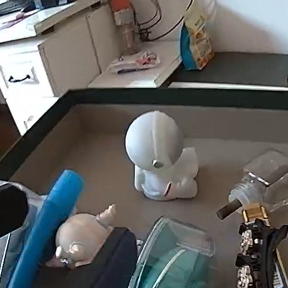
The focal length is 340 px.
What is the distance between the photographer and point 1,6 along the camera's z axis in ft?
5.065

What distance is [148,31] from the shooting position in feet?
4.518

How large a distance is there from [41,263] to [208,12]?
3.989ft

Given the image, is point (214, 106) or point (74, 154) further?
point (74, 154)

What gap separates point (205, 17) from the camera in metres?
1.211

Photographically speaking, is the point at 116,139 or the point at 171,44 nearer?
the point at 116,139

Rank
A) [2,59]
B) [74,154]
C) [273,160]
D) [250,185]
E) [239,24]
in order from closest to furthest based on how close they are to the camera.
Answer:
[250,185]
[273,160]
[74,154]
[2,59]
[239,24]

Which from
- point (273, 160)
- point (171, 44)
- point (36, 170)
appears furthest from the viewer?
point (171, 44)

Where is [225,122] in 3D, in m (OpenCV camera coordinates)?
(0.073, -0.020, 0.301)

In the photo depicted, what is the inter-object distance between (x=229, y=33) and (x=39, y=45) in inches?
28.03

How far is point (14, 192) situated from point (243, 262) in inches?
4.50

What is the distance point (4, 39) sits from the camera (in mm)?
1053

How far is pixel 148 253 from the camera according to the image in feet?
0.567

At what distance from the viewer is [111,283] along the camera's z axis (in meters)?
0.091

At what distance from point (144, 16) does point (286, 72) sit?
0.635m

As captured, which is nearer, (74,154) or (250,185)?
(250,185)

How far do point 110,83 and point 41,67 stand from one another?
0.255 metres

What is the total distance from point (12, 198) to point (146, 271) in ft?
0.277

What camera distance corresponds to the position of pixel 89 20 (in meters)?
1.176

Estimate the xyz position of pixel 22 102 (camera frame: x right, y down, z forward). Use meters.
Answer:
(-0.456, -0.147, 1.198)

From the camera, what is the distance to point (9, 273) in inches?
8.12

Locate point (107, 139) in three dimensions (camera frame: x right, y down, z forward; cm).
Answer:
(-3.9, -0.5, 35.9)

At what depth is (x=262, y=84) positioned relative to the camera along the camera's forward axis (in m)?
1.012
